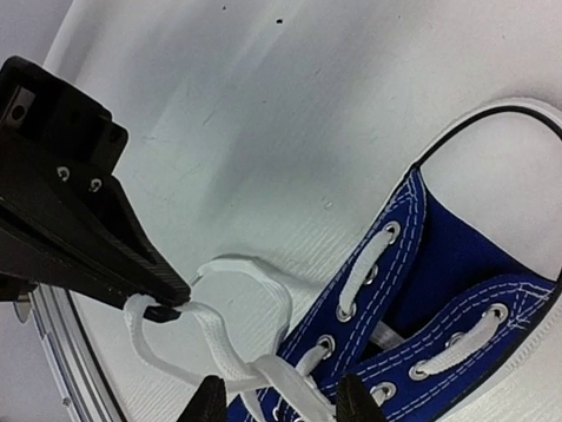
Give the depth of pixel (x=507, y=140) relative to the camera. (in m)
0.126 m
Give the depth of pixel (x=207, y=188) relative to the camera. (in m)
0.272 m
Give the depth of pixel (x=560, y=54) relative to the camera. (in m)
0.145 m
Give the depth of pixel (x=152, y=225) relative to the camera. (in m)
0.308 m
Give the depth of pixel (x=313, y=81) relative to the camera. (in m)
0.225 m
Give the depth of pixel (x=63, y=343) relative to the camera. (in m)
0.381 m
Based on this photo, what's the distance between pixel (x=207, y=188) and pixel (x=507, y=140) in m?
0.195 m
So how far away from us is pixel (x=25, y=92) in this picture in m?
0.133 m
